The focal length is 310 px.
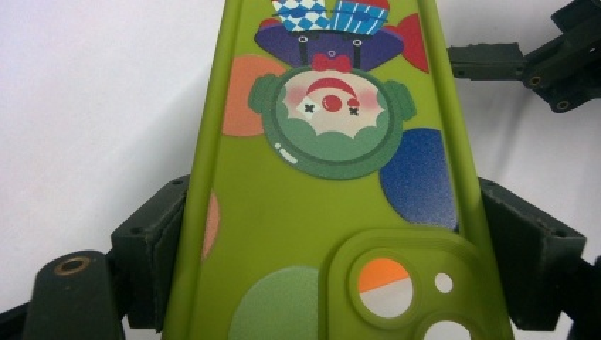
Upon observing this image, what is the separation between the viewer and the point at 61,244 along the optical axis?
0.532 ft

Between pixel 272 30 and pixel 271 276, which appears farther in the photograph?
pixel 272 30

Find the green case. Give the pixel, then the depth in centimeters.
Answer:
(318,197), 7.2 centimeters

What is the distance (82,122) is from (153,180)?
62 mm

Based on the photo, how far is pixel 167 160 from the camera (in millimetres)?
185

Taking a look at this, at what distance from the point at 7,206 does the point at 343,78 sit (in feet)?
0.642

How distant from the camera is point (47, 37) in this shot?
0.693 ft

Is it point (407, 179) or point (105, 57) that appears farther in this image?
point (105, 57)

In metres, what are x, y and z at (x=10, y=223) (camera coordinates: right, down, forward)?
(-0.156, 0.028, 0.164)

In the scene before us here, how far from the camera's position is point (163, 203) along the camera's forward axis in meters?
0.070

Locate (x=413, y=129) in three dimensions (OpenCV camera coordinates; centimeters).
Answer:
(3.0, -1.1, 8.1)

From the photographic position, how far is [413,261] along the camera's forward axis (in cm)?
6.7

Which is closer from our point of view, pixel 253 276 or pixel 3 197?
pixel 253 276

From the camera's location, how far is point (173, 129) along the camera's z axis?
193 mm

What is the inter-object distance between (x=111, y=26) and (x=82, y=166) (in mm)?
110

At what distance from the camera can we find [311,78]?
3.37 inches

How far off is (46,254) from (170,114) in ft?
0.333

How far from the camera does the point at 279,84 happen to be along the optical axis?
8.4cm
